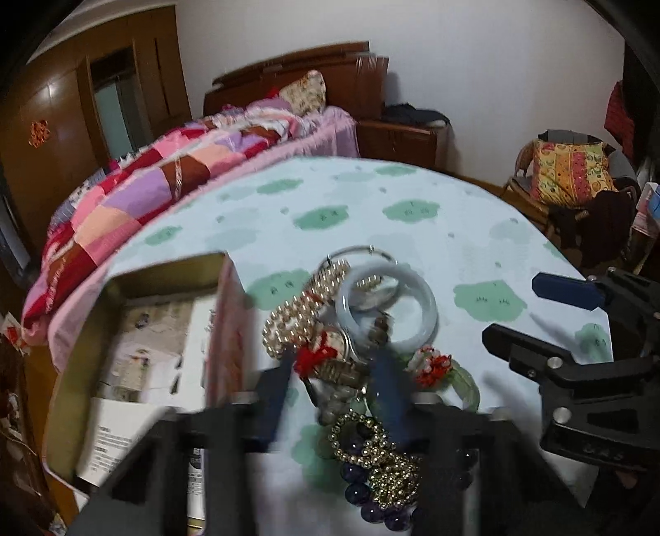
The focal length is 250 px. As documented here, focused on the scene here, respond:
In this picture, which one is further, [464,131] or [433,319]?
[464,131]

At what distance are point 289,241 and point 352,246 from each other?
75mm

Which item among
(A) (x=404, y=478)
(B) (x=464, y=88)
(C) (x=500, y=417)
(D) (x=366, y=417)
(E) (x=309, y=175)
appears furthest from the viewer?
(B) (x=464, y=88)

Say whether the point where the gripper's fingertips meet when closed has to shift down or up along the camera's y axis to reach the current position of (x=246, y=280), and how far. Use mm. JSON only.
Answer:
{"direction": "up", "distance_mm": 38}

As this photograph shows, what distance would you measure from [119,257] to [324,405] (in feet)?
1.20

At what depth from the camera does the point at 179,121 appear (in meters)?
2.37

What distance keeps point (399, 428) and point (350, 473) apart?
6.5 cm

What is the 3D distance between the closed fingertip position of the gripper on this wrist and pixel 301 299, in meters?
0.06

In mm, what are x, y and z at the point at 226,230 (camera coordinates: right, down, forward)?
(-132, -66, 292)

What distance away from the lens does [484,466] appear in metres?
0.05

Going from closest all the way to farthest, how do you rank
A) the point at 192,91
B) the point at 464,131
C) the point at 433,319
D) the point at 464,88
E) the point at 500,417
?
the point at 500,417 → the point at 433,319 → the point at 464,88 → the point at 464,131 → the point at 192,91

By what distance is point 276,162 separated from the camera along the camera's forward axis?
1.01m

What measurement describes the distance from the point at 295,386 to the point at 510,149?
1.91 m

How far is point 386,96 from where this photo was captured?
1439 millimetres

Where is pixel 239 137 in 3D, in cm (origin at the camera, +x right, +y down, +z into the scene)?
(-44.4, -70.0, 101.1)

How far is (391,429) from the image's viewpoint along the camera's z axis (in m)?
0.07

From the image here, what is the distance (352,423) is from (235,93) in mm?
2667

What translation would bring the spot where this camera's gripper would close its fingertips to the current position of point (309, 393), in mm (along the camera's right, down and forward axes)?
(-14, 34, 19)

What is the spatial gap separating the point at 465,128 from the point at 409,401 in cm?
188.0

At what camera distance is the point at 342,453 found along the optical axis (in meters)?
0.11

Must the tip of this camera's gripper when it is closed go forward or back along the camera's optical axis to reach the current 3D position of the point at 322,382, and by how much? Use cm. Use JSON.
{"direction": "forward", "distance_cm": 2.1}

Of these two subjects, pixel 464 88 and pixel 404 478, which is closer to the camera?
pixel 404 478

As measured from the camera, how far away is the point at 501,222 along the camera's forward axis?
9.85 inches

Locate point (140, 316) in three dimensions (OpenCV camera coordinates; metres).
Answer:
(-0.191, 0.032, 0.198)

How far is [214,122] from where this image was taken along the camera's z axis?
1.23 m

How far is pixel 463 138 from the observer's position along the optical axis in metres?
1.38

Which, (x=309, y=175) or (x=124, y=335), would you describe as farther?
(x=309, y=175)
